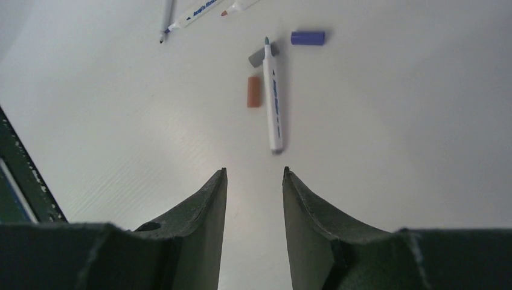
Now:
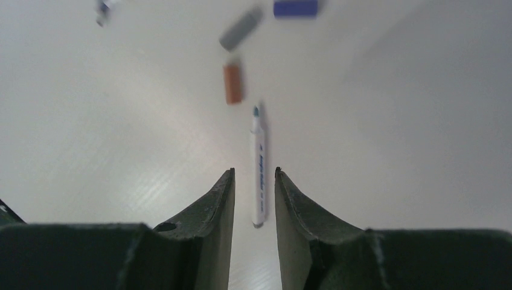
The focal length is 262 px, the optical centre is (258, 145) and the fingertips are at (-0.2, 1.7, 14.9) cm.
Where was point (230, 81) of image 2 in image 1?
[252, 89]
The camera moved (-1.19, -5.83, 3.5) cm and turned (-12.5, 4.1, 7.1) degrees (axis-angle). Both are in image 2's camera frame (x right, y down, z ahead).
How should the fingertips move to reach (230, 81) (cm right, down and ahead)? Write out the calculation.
In image 1: (252, 89)
Lens distortion: small
Corrected for the turn = (252, 89) rotated by (12.5, -4.1, -7.1) degrees = (221, 27)
Disparity in y = 27 − 81 = -54 px
Pixels from centre = 27 − 145 = -118 px
Depth = (focal length × move down − pixels from centre × move ahead) ÷ disparity = (262 × (-5.83) − (-118) × 3.5) ÷ (-54) = (-1527.46 − (-413)) ÷ (-54) = -1114.46 ÷ (-54) = 20.6 cm
Right of the camera = (x − centre x) × depth ÷ focal length = (230 − 258) × 20.6 ÷ 262 = -2.2 cm
Down from the camera = (y − centre y) × depth ÷ focal length = (81 − 145) × 20.6 ÷ 262 = -5.0 cm
From the fingertips = (right, down, depth) − fingertips = (-2.2, -5.0, 20.6) − (-0.2, 1.7, 14.9) = (-2.0, -6.7, 5.7) cm
Between the fingers? no
